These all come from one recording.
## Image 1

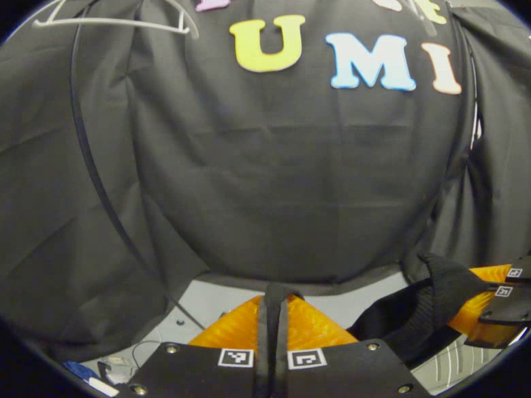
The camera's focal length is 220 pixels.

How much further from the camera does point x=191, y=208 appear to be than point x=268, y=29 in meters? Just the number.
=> 0.357
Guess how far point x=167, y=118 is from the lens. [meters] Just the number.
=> 0.786
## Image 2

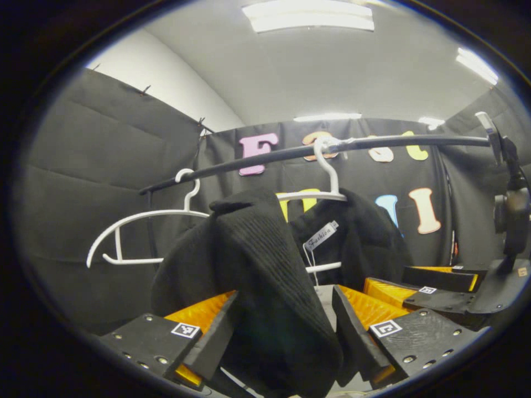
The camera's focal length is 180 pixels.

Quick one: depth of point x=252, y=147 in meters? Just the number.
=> 1.090
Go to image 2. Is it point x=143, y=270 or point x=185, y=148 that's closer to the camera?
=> point x=143, y=270
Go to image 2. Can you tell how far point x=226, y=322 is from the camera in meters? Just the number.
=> 0.084
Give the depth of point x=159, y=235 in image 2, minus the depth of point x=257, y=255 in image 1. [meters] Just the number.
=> -0.257
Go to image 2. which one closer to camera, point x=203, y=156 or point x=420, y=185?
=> point x=420, y=185
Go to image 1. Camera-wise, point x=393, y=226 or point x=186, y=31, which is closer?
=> point x=186, y=31
